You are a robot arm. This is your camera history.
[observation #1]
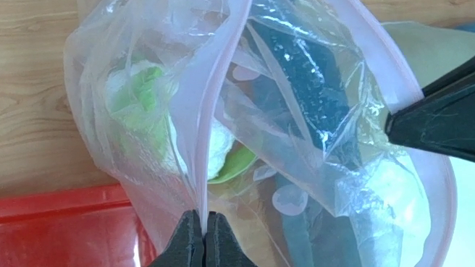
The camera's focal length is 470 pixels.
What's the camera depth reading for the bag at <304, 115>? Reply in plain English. Its depth is about 20 centimeters.
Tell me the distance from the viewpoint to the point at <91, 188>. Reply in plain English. It's 33 centimeters away.
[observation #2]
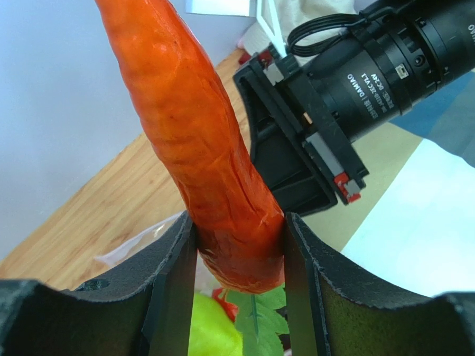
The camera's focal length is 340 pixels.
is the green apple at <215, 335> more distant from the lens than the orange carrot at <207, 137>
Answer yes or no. yes
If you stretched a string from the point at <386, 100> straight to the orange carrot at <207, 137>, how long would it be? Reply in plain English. Somewhere around 12 centimeters.
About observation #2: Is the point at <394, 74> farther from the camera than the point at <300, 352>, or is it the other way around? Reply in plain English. That would be the point at <394, 74>.
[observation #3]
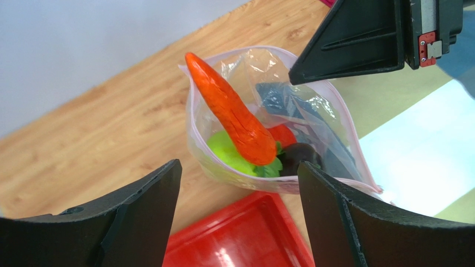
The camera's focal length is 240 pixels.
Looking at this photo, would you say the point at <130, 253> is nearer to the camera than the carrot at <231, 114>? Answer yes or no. yes
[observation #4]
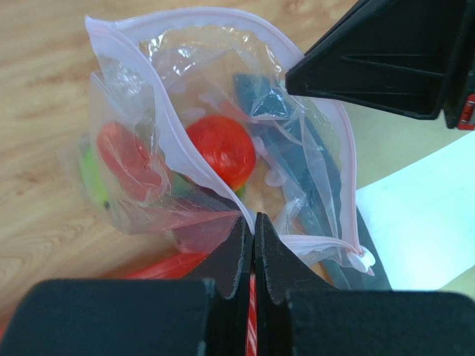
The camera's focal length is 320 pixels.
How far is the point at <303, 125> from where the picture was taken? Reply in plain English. I'd say 20 centimeters.
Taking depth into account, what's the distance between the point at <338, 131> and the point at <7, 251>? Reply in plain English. I'd say 40 centimeters.
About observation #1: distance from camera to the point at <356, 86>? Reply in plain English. It's about 20 centimeters away.
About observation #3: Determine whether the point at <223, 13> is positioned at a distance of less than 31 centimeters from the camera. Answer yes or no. no
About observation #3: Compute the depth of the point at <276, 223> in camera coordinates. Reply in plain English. About 45 centimeters from the camera.
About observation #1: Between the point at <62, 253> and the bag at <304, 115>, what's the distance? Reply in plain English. I'd say 27 centimeters.
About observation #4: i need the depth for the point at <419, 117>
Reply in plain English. Maybe 15 centimeters.
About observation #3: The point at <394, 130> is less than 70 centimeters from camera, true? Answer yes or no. yes
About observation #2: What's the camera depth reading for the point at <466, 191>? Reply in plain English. The point at <466, 191> sits about 40 centimeters away.
